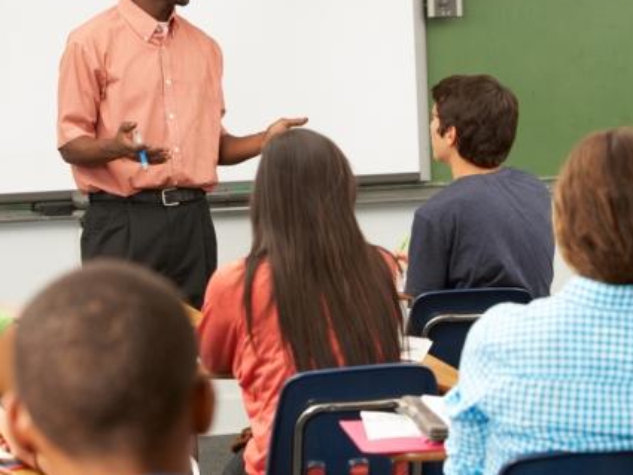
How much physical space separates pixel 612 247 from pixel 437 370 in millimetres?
1264

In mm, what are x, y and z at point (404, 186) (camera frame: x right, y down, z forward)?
(352, -203, 6650)

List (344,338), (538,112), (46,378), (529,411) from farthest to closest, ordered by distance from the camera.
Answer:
(538,112) > (344,338) > (529,411) > (46,378)

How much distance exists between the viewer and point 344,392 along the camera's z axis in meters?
3.19

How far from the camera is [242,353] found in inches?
139

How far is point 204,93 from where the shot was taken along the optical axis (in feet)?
19.2

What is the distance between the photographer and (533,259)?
180 inches

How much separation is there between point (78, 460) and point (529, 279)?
343cm

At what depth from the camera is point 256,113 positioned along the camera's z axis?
21.3 feet

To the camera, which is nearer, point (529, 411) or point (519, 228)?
point (529, 411)

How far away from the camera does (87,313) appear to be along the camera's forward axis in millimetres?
1225

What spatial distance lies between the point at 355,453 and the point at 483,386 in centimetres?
80

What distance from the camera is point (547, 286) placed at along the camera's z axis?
4589mm

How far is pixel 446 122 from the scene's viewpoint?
15.5 ft

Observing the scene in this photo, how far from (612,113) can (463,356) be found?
4.28 metres

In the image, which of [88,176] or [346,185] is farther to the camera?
[88,176]

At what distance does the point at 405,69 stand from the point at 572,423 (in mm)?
4091

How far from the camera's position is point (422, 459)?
287cm

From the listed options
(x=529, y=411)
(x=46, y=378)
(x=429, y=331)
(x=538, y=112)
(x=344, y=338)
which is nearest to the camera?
(x=46, y=378)

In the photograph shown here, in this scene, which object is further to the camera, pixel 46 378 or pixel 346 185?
pixel 346 185

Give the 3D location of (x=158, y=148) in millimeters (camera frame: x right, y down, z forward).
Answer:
(-528, -299, 5563)

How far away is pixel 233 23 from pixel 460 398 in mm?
3981

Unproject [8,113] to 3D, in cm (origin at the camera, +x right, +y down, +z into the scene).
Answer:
(-117, -47, 631)
